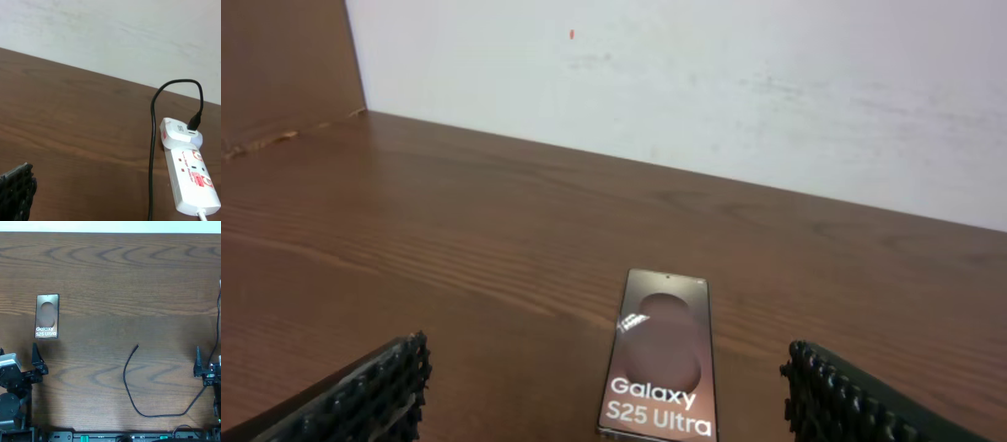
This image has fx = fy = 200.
how far do I still have to push forward to be even with the white adapter block near (177,132)
(in inches)

9.0

Which side of the fingers is the white adapter block near (177,132) on, and how far over (inches)? Positive means right.

+3.5

